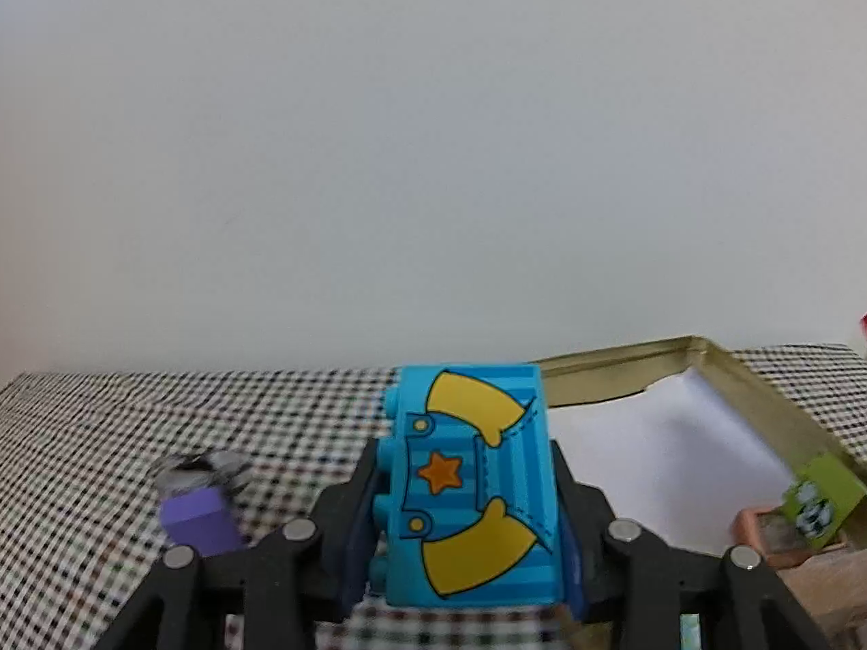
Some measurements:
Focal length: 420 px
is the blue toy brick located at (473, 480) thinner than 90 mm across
yes
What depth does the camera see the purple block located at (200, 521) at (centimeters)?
18
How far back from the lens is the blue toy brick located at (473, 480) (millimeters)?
94
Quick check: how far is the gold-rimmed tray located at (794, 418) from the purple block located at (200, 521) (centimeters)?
36
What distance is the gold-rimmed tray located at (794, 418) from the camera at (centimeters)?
21
